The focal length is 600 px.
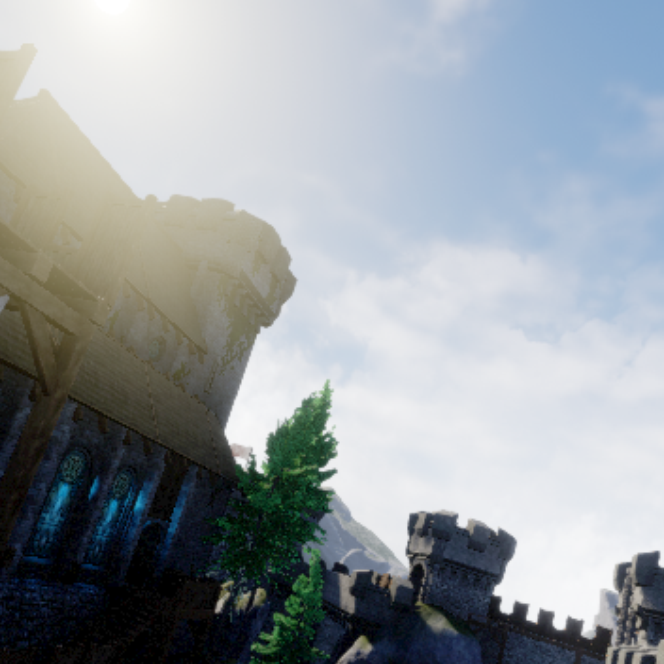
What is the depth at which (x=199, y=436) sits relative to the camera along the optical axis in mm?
28266

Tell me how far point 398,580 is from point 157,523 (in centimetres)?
2406

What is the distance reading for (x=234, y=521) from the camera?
90.0 feet

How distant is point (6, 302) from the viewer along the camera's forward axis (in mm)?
9875

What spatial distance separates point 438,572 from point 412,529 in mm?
5717

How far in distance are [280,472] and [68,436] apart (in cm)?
1195

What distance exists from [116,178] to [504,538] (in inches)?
1442

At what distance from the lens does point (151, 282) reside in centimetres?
2818

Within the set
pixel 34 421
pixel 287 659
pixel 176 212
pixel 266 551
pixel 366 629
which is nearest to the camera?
pixel 34 421

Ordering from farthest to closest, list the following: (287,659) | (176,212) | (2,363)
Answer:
(287,659)
(176,212)
(2,363)

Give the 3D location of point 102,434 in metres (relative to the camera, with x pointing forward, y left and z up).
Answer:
(21.29, 8.35, -3.82)

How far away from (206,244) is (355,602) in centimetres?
2836

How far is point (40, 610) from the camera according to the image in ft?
60.2

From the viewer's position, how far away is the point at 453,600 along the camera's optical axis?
142 feet

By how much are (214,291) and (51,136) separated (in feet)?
39.1

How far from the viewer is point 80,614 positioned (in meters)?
20.2

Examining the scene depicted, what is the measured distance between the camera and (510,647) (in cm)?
4347

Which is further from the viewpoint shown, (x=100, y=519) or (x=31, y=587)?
(x=100, y=519)

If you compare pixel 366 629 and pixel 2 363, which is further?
pixel 366 629

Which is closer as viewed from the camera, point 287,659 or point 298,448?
point 298,448

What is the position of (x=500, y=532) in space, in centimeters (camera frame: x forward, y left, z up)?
(4559, -1298, -1575)

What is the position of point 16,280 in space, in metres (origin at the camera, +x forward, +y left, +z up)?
(8.69, 4.57, 0.70)

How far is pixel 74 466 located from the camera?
2020 cm
